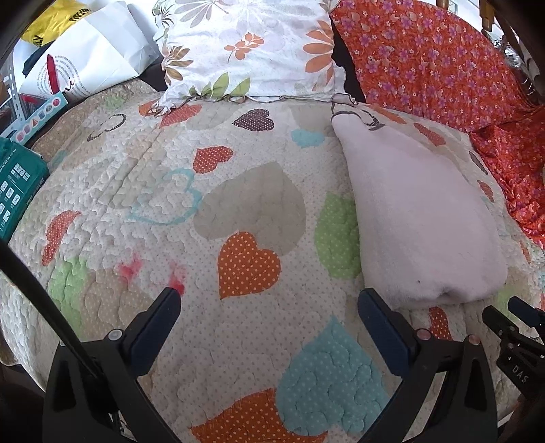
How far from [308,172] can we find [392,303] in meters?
0.175

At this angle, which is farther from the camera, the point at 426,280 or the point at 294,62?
the point at 294,62

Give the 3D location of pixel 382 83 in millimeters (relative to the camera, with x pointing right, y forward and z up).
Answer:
(297, 394, 383)

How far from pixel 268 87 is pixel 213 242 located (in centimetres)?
35.1

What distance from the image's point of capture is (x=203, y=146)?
0.947 ft

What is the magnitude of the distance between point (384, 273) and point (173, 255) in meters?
0.178

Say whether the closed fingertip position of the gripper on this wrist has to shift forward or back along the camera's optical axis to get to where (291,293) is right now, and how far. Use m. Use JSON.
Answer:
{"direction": "forward", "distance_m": 0.031}

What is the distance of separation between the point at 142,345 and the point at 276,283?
11.8cm

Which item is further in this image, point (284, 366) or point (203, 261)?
point (203, 261)

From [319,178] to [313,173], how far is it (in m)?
0.011

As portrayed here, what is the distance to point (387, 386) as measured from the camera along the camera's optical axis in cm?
10.9

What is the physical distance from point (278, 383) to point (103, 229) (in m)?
0.241

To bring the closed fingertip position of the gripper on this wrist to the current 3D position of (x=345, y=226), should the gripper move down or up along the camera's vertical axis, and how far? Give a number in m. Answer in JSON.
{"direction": "up", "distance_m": 0.038}

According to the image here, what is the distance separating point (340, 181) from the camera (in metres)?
0.234

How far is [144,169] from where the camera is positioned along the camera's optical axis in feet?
0.855

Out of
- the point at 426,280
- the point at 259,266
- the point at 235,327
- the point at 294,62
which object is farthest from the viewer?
the point at 294,62

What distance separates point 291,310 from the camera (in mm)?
153

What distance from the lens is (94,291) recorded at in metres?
0.148

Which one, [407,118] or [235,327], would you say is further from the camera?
[407,118]

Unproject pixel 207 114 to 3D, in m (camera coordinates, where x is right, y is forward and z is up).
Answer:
(-0.116, 0.343, 0.217)

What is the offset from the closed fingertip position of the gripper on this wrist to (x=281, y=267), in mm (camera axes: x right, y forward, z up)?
(11, 45, 3)

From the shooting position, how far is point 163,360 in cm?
12.2

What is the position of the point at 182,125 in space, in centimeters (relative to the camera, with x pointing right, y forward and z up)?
(-15.7, 32.5, 18.9)

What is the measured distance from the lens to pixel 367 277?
0.482 feet

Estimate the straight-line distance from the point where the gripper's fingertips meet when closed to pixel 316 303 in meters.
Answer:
0.049

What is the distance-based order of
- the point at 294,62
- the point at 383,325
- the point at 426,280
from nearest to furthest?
the point at 383,325 < the point at 426,280 < the point at 294,62

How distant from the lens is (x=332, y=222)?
7.86 inches
